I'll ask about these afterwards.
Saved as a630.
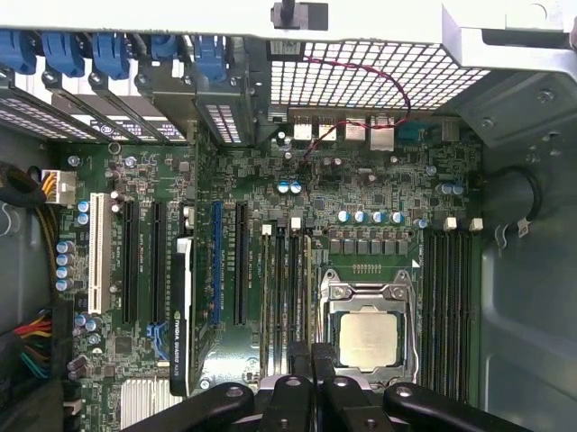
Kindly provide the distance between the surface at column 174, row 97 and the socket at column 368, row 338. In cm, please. 21.0
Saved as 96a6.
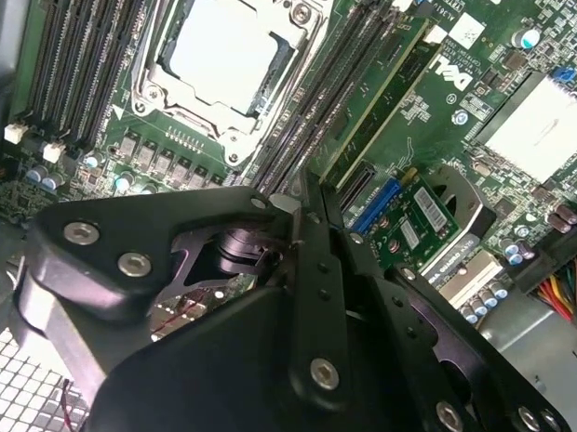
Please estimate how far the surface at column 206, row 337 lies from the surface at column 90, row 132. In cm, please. 17.4
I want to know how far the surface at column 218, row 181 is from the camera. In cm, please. 21.7
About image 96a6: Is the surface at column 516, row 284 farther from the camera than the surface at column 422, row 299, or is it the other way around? surface at column 516, row 284
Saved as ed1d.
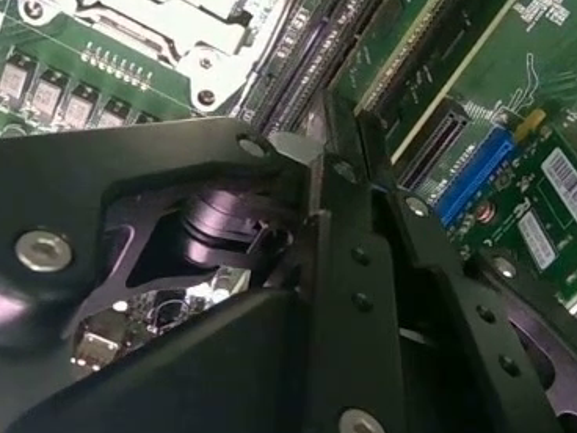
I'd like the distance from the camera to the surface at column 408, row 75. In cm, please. 17.6
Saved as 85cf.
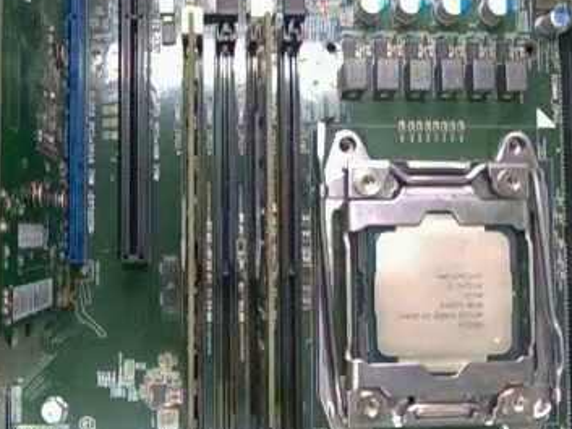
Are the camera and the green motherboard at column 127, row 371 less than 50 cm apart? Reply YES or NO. YES
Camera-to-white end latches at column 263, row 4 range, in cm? 18.9
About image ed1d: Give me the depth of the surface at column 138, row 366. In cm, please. 7.1
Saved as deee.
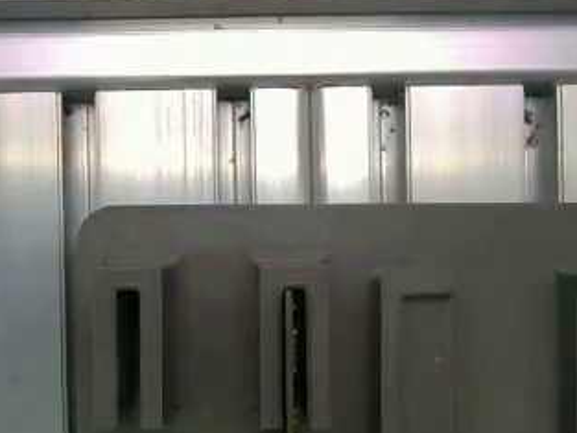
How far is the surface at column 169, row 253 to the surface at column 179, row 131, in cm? 3.2
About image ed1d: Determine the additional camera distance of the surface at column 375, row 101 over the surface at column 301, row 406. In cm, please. 11.1
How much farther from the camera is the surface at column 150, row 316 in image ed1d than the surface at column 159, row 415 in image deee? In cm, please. 8.4
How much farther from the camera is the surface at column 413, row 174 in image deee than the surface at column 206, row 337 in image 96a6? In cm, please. 12.1
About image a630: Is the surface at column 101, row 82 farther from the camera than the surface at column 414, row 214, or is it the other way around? surface at column 414, row 214
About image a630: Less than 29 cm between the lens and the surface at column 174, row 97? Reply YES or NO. YES
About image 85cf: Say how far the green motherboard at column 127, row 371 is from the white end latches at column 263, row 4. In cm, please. 12.0
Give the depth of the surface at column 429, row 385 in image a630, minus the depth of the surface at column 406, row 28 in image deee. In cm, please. 7.9
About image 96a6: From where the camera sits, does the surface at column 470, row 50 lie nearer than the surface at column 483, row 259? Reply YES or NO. YES
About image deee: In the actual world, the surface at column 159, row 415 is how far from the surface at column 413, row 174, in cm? 8.8
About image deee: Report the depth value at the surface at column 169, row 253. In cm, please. 17.9
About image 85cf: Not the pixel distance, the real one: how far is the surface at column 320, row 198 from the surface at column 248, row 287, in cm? 3.6
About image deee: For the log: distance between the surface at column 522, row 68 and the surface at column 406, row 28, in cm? 3.2
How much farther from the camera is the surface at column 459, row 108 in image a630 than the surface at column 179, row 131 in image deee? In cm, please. 4.1
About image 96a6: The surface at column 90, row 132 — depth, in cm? 19.9
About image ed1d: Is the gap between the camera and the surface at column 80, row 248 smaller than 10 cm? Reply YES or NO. YES
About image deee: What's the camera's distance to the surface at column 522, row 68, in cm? 19.4
